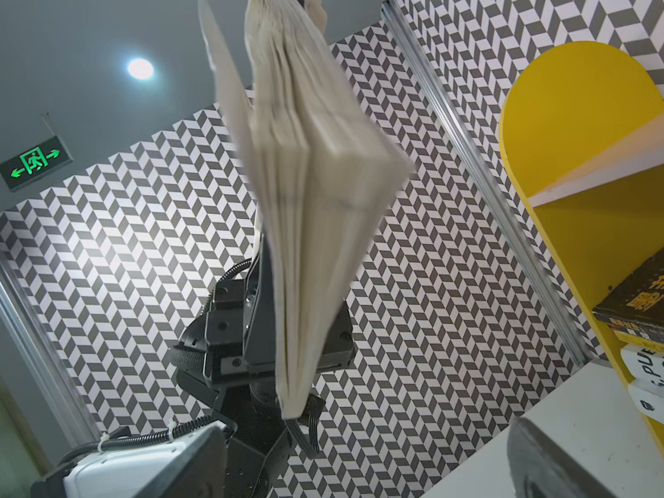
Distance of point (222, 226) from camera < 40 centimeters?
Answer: No.
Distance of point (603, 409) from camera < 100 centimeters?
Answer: Yes.
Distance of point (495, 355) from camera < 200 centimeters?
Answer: Yes.
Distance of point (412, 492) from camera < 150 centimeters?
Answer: Yes.
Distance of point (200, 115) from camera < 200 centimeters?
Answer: Yes.
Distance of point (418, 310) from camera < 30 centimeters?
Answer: No.
